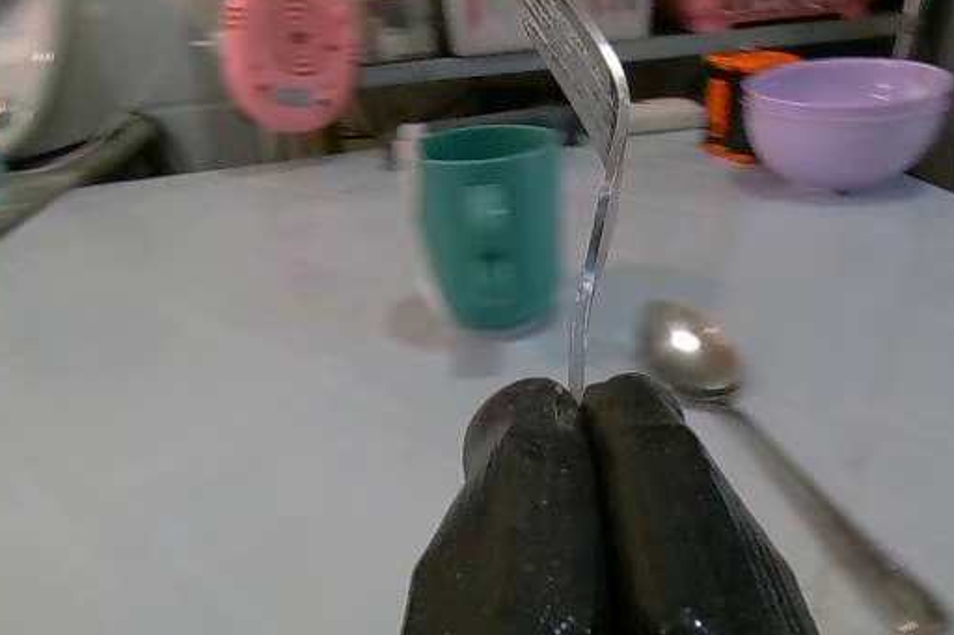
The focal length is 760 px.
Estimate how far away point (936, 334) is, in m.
0.362
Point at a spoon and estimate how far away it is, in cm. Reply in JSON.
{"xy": [688, 349], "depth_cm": 32.2}
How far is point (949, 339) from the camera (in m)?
0.356
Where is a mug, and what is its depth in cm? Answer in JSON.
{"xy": [489, 179], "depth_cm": 33.8}
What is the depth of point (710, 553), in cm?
6.2
